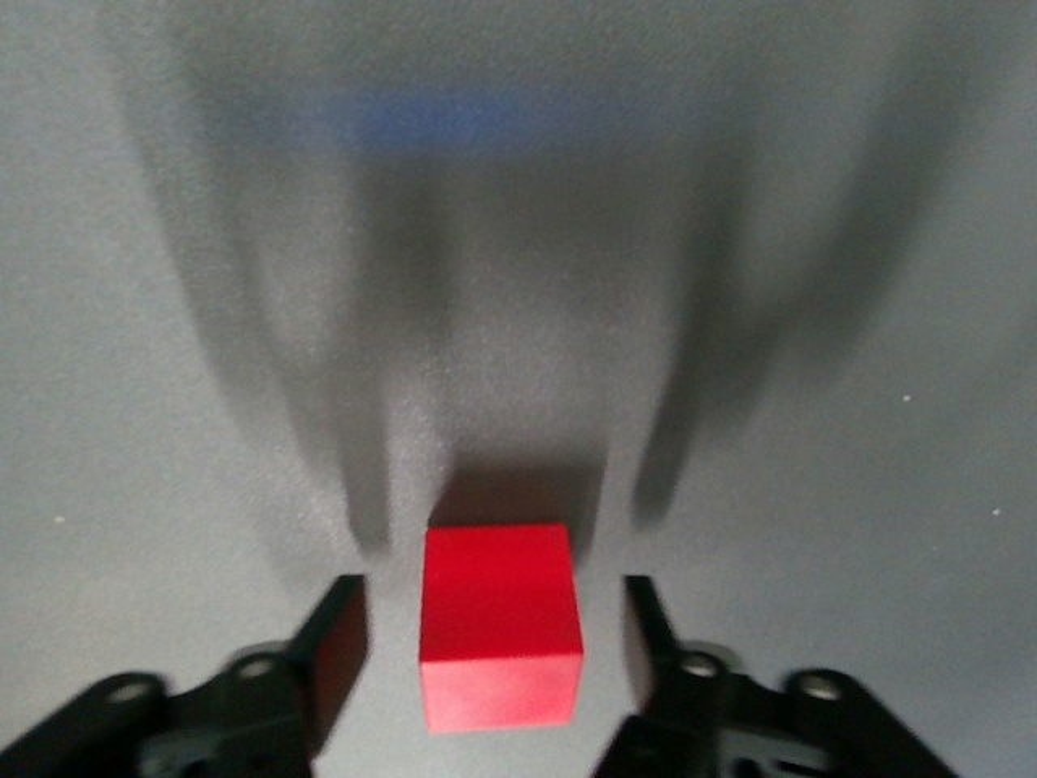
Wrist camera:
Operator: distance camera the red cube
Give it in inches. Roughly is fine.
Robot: 5
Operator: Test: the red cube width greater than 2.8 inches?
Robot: no
